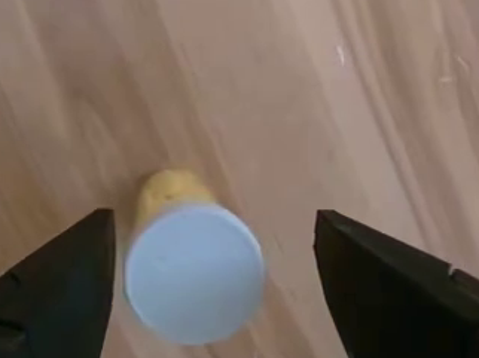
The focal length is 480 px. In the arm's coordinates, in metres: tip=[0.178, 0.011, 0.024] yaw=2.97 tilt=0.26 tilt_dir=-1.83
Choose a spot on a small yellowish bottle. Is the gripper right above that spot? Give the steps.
Small yellowish bottle: pixel (191, 266)
Going straight down, the gripper lands at: (223, 226)
Gap right in the image ≈ -0.009 m
Gap up in the image ≈ -0.003 m
Image right, in the arm's axes = (cos(yaw), sin(yaw)) = (cos(2.97), sin(2.97)) = (-0.985, 0.171)
Image up, in the arm's axes = (-sin(yaw), cos(yaw)) = (-0.171, -0.985)
Move = gap right × image right + gap up × image up = -0.009 × (-0.985, 0.171) + (-0.003) × (-0.171, -0.985) = (0.009, 0.001) m
Goal = tip + move = (0.178, 0.011) + (0.009, 0.001) = (0.187, 0.012) m
Distance to move = √(0.009² + 0.001²) = 0.009 m
Lined up (within 0.02 m)? 0.009 < 0.02, so yes
